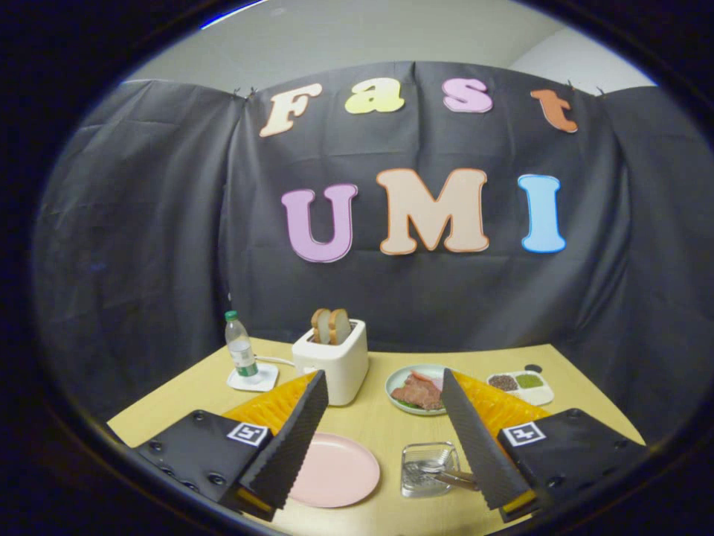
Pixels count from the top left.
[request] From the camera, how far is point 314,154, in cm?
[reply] About 79 centimeters
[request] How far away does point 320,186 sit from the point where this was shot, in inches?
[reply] About 31 inches
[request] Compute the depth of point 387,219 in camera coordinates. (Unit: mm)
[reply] About 739 millimeters
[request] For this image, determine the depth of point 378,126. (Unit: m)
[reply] About 0.71 meters
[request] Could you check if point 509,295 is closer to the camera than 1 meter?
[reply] Yes
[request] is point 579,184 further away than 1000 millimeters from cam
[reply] No
